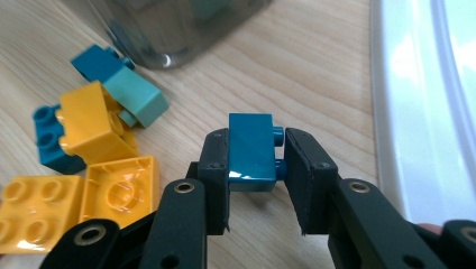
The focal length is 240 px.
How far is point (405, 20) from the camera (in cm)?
15.2
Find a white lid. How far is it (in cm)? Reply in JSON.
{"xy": [427, 101], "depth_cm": 12.6}
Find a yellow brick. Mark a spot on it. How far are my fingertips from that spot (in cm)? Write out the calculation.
Where the fingertips would meet: pixel (256, 148), depth ≈ 11.2 cm
Yellow brick: pixel (92, 120), depth ≈ 10.6 cm
Ahead = object depth − fingertip depth = 10.6 − 11.2 = -0.6 cm
Right of the fingertips ≈ -7.2 cm
Down from the fingertips ≈ -1.3 cm
Straight-line distance = √(ahead² + right² + down²) = √((-0.6)² + (-7.2)² + (-1.3)²) = 7.3 cm
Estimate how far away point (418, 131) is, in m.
0.116
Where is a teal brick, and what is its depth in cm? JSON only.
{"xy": [253, 152], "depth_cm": 9.0}
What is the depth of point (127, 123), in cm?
12.9
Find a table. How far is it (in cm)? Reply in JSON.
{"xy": [313, 67], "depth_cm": 15.1}
